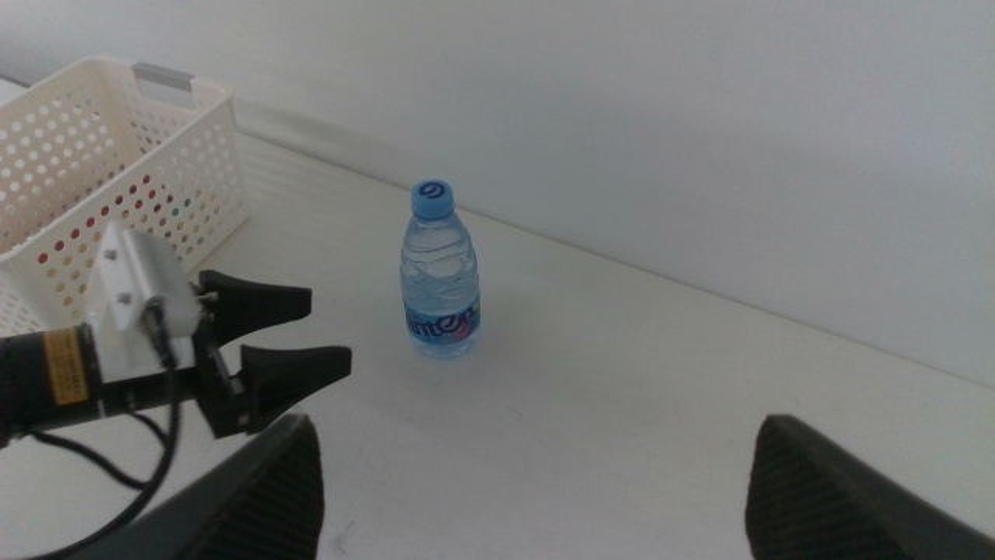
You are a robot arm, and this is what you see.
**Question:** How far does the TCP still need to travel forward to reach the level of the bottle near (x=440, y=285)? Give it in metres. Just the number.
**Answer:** 0.423

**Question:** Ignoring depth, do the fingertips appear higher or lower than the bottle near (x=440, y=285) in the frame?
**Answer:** lower

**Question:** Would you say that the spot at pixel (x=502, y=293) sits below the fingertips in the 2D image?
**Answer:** no

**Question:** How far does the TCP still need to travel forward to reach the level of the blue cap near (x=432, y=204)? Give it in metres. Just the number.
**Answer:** 0.408

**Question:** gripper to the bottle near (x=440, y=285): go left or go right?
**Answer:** left

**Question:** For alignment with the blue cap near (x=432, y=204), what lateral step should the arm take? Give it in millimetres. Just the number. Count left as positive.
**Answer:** 54

